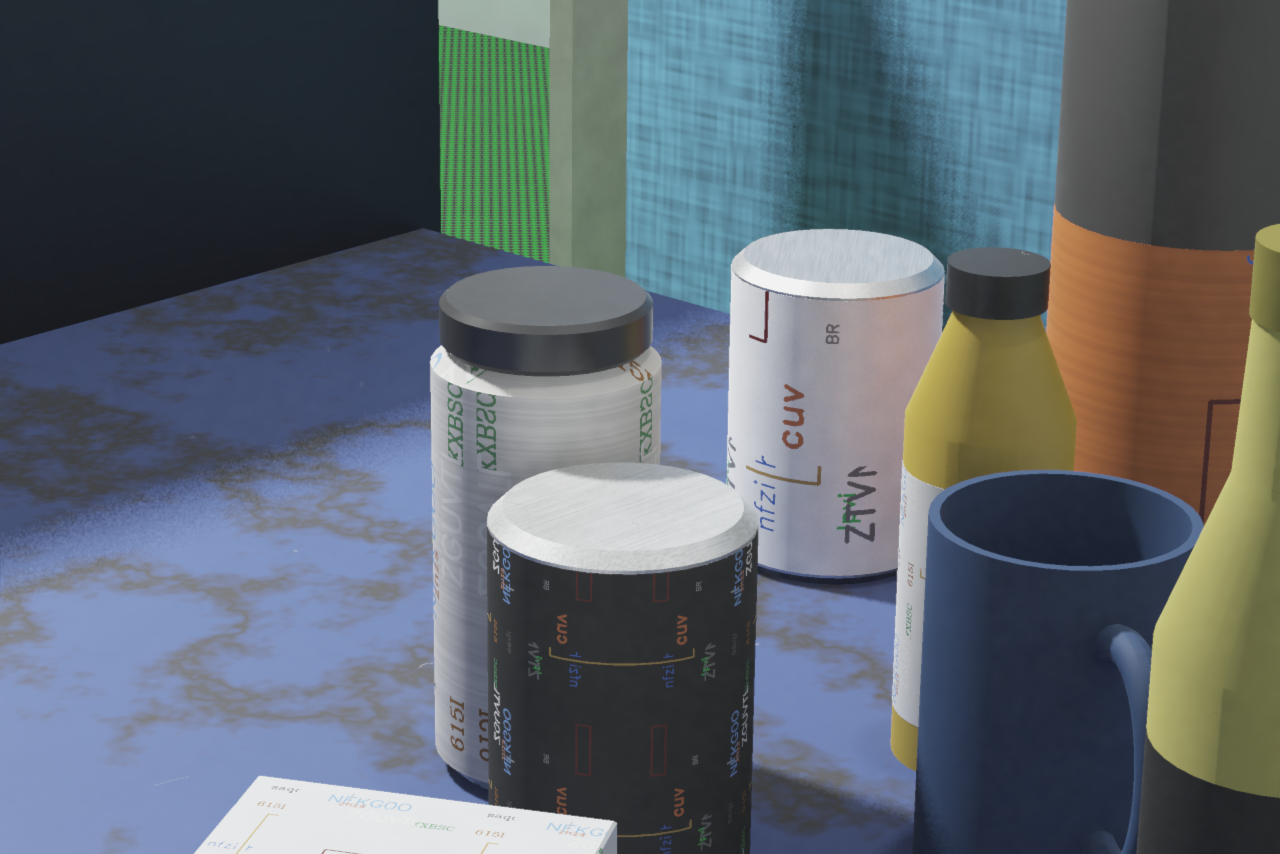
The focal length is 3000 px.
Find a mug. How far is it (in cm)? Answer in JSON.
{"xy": [1041, 660], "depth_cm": 79.2}
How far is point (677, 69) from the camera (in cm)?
155.5
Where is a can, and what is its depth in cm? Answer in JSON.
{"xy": [625, 653], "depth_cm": 79.2}
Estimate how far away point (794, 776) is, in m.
0.908
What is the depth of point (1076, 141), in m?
0.912
